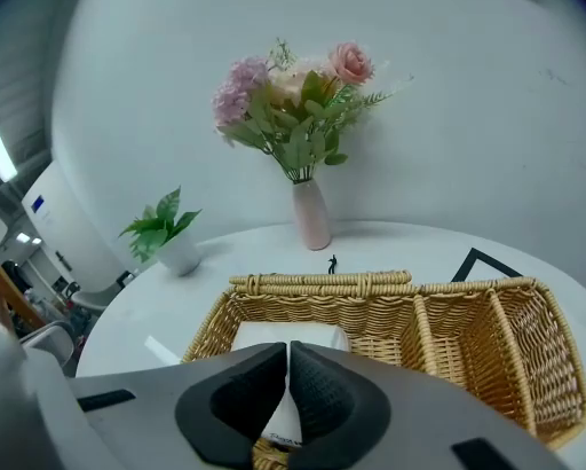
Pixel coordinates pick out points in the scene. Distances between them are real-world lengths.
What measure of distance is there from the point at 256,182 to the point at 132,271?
143.4 centimetres

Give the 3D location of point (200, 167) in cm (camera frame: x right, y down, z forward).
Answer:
(-25.7, -19.5, 44.5)

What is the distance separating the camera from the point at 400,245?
0.954 ft

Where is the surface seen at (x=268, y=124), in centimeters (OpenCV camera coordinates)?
(-3.0, -14.0, 20.2)

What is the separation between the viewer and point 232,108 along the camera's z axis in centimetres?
16.1

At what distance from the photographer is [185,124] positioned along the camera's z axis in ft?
1.250

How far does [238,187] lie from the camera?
1.459 feet

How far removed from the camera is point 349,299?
0.138 meters

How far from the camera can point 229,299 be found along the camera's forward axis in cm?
16.9

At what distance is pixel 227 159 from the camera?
41.0cm

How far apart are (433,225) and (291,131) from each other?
348 millimetres

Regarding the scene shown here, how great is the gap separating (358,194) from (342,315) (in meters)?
0.283

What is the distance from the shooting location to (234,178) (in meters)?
0.433

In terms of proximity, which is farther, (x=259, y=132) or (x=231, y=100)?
(x=259, y=132)

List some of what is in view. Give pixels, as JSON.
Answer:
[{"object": "white tissue pack", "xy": [313, 337]}, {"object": "wicker basket", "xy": [514, 339]}]

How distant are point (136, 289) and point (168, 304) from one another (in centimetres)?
23.6

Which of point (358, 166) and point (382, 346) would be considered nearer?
point (382, 346)

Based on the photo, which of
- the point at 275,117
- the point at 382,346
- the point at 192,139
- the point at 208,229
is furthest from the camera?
the point at 208,229
